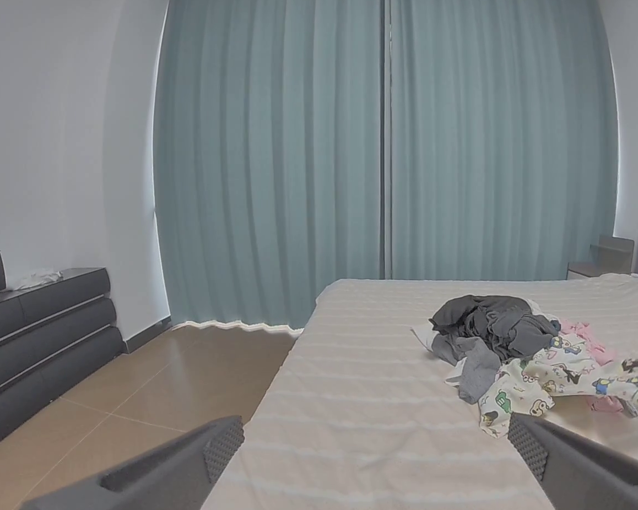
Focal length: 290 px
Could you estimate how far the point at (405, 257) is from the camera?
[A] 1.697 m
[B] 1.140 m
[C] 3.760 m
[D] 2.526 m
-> A
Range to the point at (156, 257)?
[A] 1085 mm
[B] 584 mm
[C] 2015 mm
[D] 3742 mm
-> C
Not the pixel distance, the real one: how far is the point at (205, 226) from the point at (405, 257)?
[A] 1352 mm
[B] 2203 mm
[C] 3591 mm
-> A
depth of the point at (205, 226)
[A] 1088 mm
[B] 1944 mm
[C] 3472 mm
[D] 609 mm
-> B
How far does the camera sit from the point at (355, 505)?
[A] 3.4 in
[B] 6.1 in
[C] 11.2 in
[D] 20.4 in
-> C
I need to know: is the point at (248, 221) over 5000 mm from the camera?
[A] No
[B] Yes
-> A
